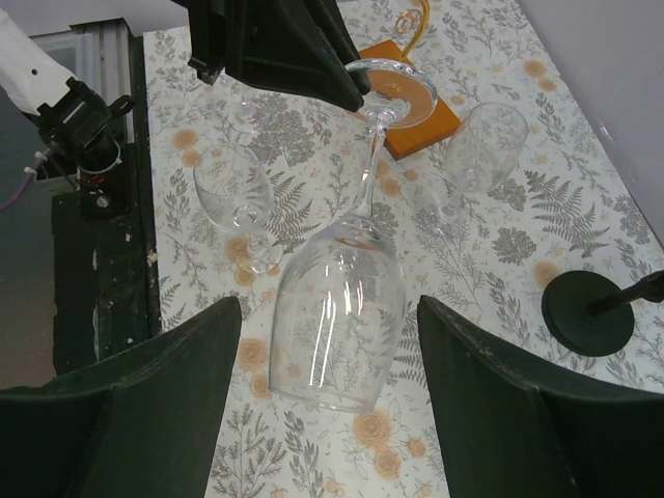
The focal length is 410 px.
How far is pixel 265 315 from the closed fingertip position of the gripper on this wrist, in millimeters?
400

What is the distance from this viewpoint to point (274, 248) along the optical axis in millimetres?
571

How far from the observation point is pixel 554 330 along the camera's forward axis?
0.522m

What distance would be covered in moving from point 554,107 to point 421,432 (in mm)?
562

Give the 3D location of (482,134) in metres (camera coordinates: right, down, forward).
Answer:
(0.154, -0.122, 0.414)

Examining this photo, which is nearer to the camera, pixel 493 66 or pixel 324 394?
pixel 324 394

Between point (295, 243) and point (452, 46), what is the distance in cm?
47.4

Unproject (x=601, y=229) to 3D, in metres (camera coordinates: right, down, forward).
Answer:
(0.391, -0.035, 0.587)

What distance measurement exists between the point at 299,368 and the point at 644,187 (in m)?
0.642

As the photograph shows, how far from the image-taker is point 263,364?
51.1 cm

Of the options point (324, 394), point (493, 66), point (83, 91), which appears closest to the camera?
point (324, 394)

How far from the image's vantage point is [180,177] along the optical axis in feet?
2.018

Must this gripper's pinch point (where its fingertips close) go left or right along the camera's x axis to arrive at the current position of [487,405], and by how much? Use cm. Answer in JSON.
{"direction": "right", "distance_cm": 3.3}

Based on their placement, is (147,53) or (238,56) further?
(147,53)

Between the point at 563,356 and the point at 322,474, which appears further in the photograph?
the point at 563,356

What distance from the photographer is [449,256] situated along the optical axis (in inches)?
22.40

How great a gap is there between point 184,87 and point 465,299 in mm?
565

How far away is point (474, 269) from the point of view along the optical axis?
0.562 metres

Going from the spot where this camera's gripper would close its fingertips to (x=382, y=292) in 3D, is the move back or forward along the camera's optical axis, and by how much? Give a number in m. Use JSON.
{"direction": "forward", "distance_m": 0.062}

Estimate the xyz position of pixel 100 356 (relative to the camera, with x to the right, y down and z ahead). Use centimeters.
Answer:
(-29.4, 13.0, 51.2)

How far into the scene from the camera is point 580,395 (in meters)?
0.062

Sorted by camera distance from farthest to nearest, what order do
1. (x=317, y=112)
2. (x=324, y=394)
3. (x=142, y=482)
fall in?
(x=317, y=112)
(x=324, y=394)
(x=142, y=482)

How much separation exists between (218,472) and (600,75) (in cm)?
79.4

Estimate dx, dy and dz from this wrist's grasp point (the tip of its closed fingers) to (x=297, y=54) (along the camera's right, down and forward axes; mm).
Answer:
(-19, -134, 86)

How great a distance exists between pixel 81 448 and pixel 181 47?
808 mm

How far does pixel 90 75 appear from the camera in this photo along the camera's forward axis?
69.9cm

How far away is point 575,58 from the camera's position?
0.683 metres
